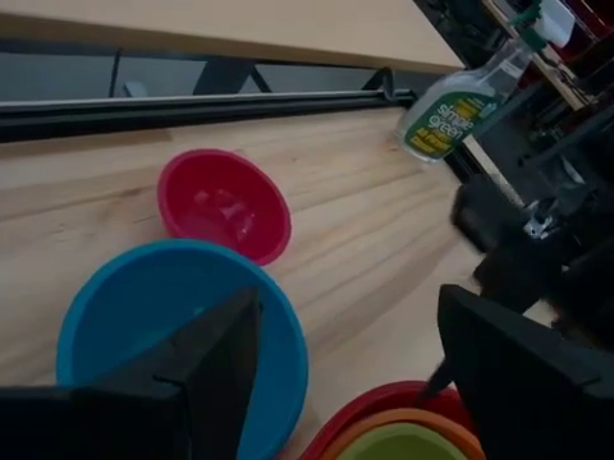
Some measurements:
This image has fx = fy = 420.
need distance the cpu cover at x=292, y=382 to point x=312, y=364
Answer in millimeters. I can't spot any cpu cover.
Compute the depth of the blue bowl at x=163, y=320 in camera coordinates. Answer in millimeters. 304 millimetres
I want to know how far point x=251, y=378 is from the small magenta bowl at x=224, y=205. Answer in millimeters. 298 millimetres
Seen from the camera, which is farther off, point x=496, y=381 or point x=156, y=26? Point x=156, y=26
